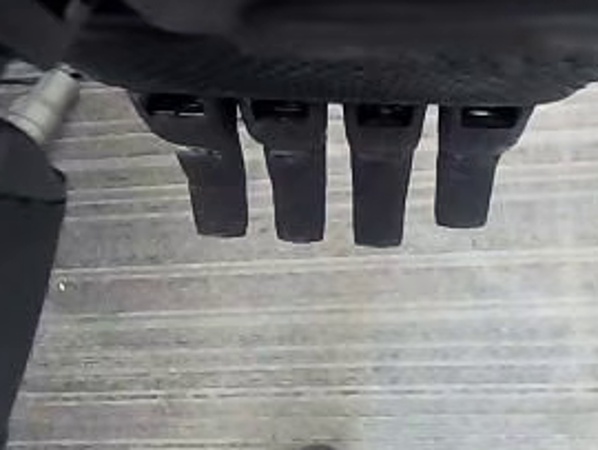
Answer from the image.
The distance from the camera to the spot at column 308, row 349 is 55.7 cm.
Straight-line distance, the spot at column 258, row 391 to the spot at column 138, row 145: 24.5 cm.
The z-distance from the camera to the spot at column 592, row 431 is 50.0 cm.
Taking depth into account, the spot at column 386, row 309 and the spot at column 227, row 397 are 14.9 cm apart.
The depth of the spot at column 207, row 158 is 13.8 cm.
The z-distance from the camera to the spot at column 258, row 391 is 56.1 cm.
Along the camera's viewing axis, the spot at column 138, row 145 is 62.2 cm out.
